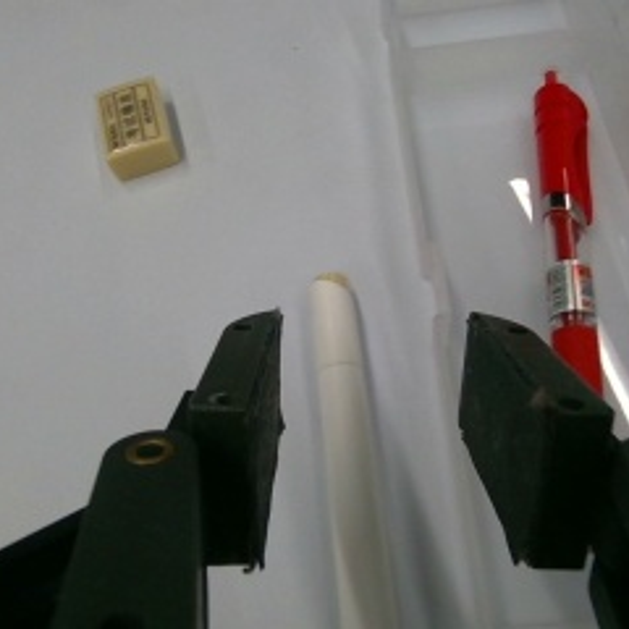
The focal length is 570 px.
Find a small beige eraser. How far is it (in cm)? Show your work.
Location: (142, 148)
Edge pixels: (103, 139), (166, 119)
Span in the image = √((166 − 103)² + (139 − 119)²) = 66 px
True span ≈ 2.2 cm
Distance = focal length × true span ÷ span in the image = 570 × 2.2 ÷ 66 = 19.0 cm
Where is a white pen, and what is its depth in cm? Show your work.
Location: (360, 554)
Edge pixels: (326, 453), (373, 449)
Span in the image = √((373 − 326)² + (453 − 449)²) = 47 px
True span ≈ 1.2 cm
Distance = focal length × true span ÷ span in the image = 570 × 1.2 ÷ 47 = 14.6 cm
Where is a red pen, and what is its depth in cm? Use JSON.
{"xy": [559, 106], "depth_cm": 17.8}
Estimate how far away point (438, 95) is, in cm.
20.1
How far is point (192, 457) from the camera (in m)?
0.067
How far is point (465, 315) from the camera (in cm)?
16.5
